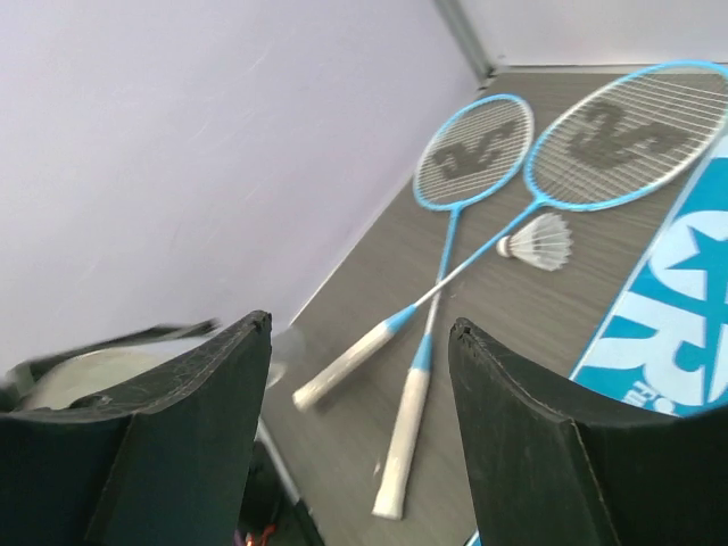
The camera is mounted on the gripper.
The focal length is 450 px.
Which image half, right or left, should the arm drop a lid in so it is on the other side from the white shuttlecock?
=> left
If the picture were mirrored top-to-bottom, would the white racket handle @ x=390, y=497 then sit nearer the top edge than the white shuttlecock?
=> yes
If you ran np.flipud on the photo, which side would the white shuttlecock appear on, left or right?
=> right
